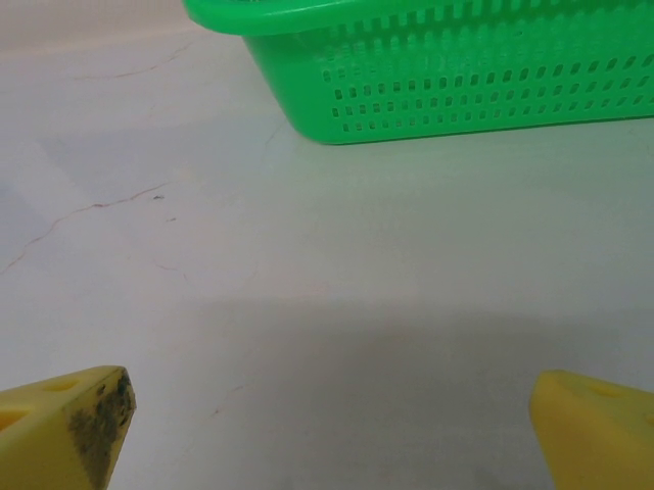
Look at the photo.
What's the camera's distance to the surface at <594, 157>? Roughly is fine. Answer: 8 inches.
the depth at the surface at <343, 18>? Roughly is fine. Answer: 6 inches.
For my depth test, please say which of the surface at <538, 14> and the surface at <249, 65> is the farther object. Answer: The surface at <249, 65>.
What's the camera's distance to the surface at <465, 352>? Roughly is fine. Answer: 6 inches.
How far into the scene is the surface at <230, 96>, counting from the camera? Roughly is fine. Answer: 12 inches.
